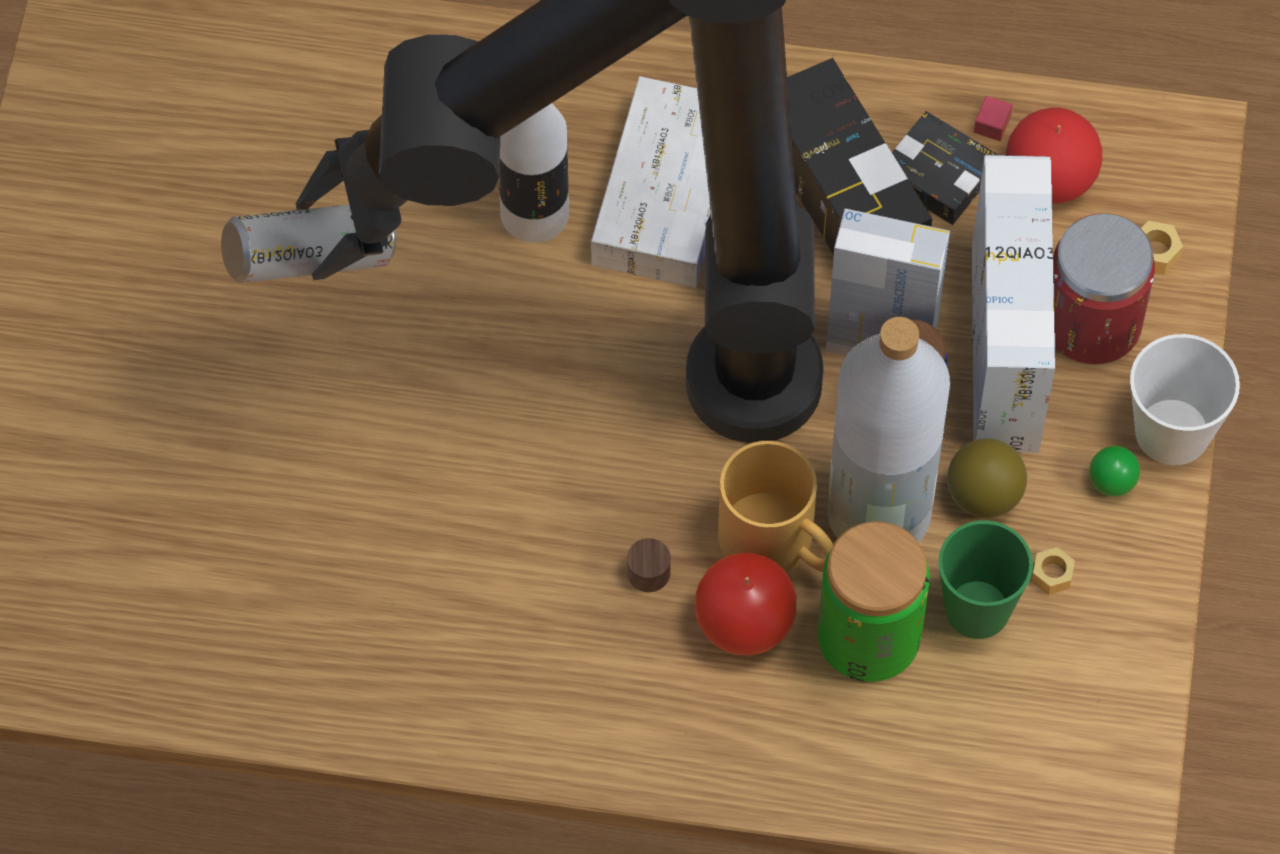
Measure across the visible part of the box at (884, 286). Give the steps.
Physical size ≈ 9.1 cm
Endpoints: (832, 280), (940, 294)
Size in pixels = √((940 - 832)² + (294 - 280)²) = 109 px
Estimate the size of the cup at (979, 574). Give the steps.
Physical size ≈ 9.6 cm
Endpoints: (952, 626), (1005, 525)
Size in pixels = √((1005 - 952)² + (626 - 525)²) = 114 px
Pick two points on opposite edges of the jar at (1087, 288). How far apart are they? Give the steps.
Physical size ≈ 8.1 cm
Endpoints: (1053, 288), (1150, 288)
Size in pixels = 1150 - 1053 = 97 px
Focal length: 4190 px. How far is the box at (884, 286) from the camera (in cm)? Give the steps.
Distance from the camera = focal length × physical size / size in pixels = 4190 × 9.1 / 109 = 349.8 cm
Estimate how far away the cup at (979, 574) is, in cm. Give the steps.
Distance from the camera = focal length × physical size / size in pixels = 4190 × 9.6 / 114 = 352.8 cm
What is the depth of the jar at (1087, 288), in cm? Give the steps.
Distance from the camera = focal length × physical size / size in pixels = 4190 × 8.1 / 97 = 349.9 cm
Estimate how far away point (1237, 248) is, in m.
4.72
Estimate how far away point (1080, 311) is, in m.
3.51
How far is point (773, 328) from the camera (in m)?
3.39
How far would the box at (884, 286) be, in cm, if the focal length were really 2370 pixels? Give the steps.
Distance from the camera = focal length × physical size / size in pixels = 2370 × 9.1 / 109 = 197.9 cm
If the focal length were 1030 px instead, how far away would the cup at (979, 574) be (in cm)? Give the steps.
Distance from the camera = focal length × physical size / size in pixels = 1030 × 9.6 / 114 = 86.7 cm
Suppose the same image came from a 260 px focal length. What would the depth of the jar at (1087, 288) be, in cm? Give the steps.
Distance from the camera = focal length × physical size / size in pixels = 260 × 8.1 / 97 = 21.7 cm
